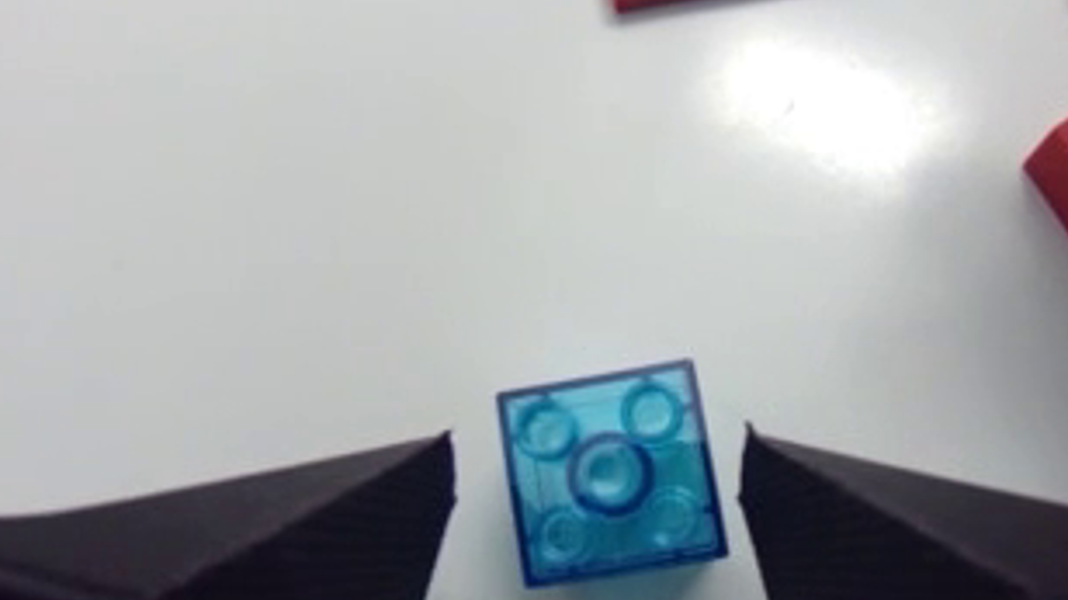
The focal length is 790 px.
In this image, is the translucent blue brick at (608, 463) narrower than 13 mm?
Nope
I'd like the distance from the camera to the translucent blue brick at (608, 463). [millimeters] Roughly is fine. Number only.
114
